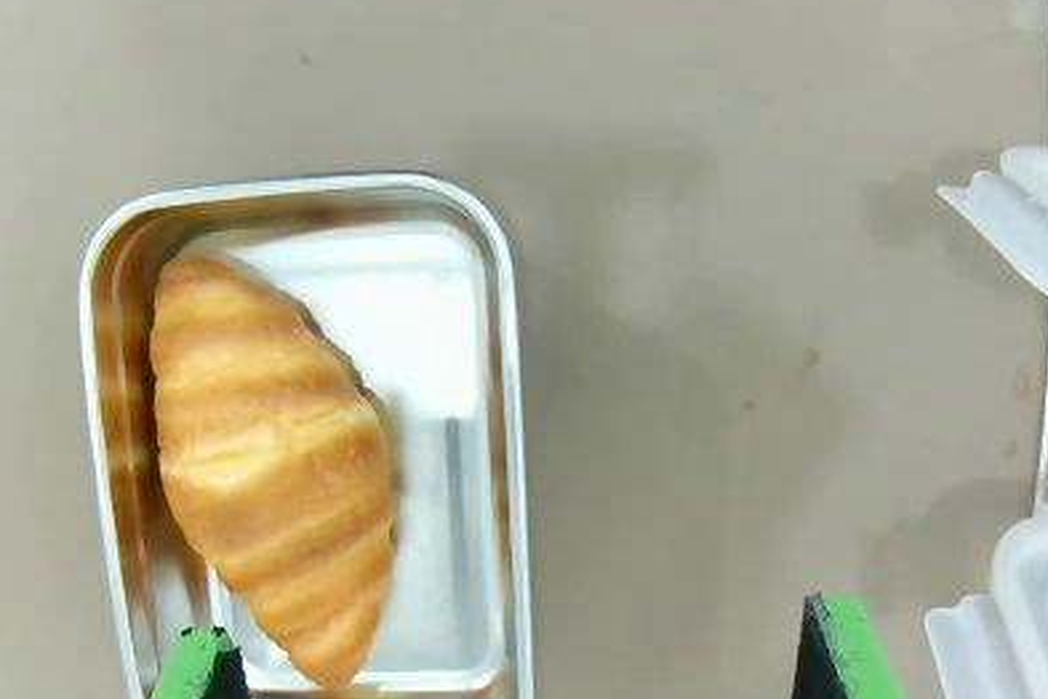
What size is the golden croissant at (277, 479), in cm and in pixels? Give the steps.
True size: about 12.1 cm
Edge pixels: (261, 282), (292, 660)
Apparent size = sqrt((292 - 261)^2 + (660 - 282)^2) = 379 px
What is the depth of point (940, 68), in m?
0.29
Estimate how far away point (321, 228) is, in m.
0.31
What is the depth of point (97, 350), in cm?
26.7
